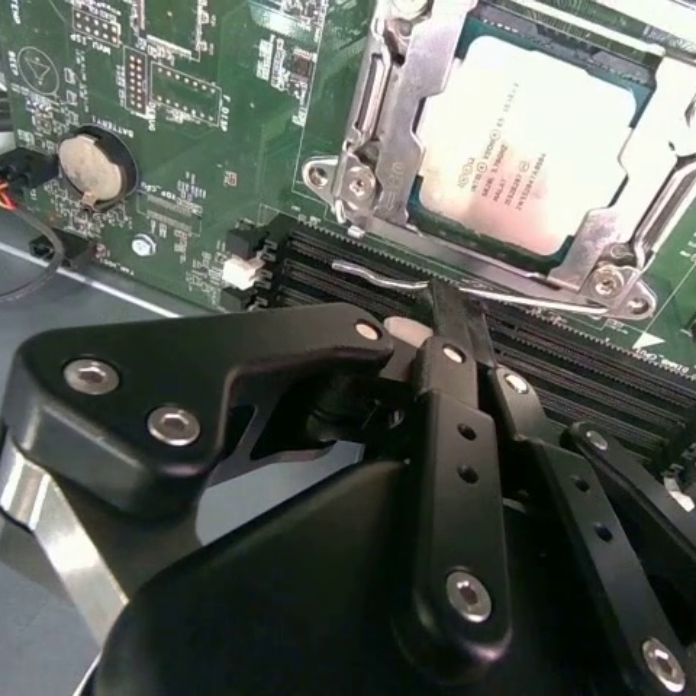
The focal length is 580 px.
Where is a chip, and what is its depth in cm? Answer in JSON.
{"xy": [543, 152], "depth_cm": 13.3}
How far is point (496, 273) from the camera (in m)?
0.16
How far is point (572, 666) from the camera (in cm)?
6.9
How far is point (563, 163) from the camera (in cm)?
13.4
